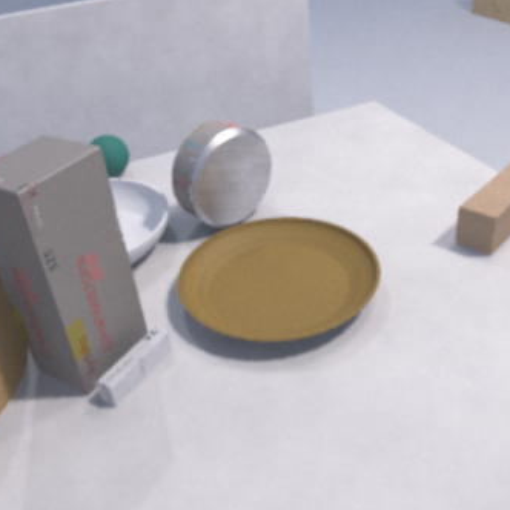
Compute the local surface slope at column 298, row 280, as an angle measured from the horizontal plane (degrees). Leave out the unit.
0
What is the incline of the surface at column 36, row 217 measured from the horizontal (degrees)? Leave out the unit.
90
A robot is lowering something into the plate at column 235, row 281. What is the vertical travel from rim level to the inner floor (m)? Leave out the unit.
0.013
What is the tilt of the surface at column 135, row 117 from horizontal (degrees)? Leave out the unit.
90
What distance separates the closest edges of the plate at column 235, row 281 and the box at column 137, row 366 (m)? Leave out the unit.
0.019
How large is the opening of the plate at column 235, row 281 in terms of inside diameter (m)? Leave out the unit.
0.137
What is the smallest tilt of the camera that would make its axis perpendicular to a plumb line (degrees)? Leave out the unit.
35
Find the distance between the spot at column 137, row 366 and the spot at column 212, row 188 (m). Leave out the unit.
0.166
